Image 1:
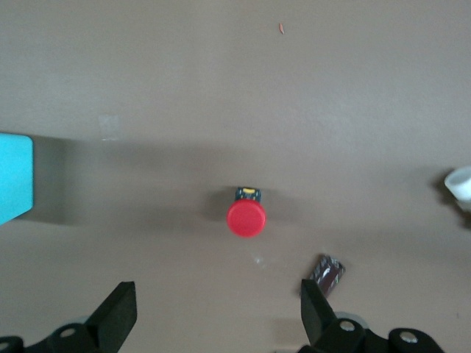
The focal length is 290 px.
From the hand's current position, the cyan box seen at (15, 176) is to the left.
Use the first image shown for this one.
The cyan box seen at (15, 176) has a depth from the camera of 32 cm.
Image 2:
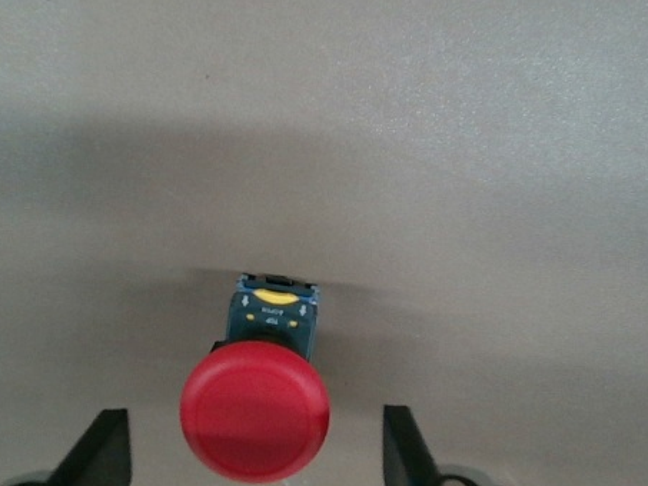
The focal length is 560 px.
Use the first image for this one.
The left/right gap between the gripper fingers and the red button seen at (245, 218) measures 2 cm to the right.
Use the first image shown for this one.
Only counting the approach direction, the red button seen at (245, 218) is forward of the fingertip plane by 11 cm.
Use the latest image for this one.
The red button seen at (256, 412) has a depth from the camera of 14 cm.
